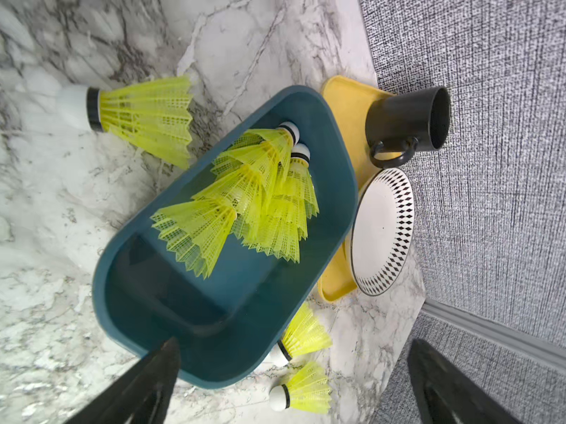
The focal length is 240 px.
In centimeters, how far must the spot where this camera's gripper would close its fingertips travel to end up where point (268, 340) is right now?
14.6

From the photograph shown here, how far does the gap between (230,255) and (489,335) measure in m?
0.753

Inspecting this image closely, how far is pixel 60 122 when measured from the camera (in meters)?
0.164

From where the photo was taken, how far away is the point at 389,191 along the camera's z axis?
1.392 ft

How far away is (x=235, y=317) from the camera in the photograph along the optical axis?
0.260 metres

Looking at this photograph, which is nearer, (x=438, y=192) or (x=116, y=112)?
(x=116, y=112)

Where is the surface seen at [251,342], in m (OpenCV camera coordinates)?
(-0.031, 0.120, 0.232)

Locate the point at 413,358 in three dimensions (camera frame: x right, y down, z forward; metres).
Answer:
(0.049, 0.052, 0.088)

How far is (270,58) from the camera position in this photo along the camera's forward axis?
0.256 metres

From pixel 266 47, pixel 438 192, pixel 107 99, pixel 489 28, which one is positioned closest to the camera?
pixel 107 99

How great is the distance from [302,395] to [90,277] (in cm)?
28.7

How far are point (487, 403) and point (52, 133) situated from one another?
25.0 cm

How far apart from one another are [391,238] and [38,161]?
18.83 inches

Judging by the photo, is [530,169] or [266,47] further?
[530,169]

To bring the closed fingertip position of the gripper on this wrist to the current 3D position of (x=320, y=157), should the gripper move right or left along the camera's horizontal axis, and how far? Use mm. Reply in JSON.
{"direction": "right", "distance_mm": 42}

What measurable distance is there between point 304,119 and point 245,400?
0.327m

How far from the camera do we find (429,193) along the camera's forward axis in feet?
1.649

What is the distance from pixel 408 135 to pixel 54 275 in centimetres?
40.4

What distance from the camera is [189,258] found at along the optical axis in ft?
0.651

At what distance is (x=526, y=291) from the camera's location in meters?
0.500

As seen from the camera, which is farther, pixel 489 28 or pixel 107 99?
pixel 489 28

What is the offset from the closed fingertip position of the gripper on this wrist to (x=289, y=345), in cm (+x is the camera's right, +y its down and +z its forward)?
(0.6, 11.0, 21.0)

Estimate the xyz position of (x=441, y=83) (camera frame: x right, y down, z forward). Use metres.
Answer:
(0.254, -0.193, 0.377)

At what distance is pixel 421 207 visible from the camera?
0.538 metres

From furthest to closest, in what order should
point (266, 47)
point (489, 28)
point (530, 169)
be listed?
point (530, 169) → point (489, 28) → point (266, 47)

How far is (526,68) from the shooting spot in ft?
1.029

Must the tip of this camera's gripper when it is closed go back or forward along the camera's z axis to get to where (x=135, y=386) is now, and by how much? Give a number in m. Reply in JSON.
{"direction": "back", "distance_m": 0.024}
